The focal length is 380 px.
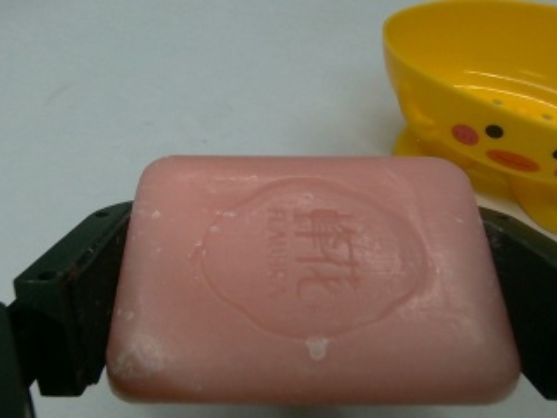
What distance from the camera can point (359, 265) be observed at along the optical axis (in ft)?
0.238

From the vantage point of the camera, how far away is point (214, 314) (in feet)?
0.223

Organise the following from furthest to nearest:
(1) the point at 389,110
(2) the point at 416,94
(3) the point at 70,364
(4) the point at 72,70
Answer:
1. (4) the point at 72,70
2. (1) the point at 389,110
3. (2) the point at 416,94
4. (3) the point at 70,364

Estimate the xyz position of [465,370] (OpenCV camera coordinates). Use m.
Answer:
(0.032, 0.028, 0.066)

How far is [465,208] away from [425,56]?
0.116m

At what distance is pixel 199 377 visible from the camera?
6.4 cm

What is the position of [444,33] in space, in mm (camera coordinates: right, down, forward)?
(74, -78, 170)

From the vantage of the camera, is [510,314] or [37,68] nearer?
[510,314]

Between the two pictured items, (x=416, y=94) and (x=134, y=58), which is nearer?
(x=416, y=94)

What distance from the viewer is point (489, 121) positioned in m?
0.128

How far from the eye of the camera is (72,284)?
6.2 cm

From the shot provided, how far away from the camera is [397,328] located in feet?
0.223

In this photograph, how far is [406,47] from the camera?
166mm

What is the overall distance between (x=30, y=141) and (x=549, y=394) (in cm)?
24.1

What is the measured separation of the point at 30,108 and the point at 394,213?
23.1cm

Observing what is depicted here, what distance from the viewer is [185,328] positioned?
6.7 cm

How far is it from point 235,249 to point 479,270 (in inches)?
1.87
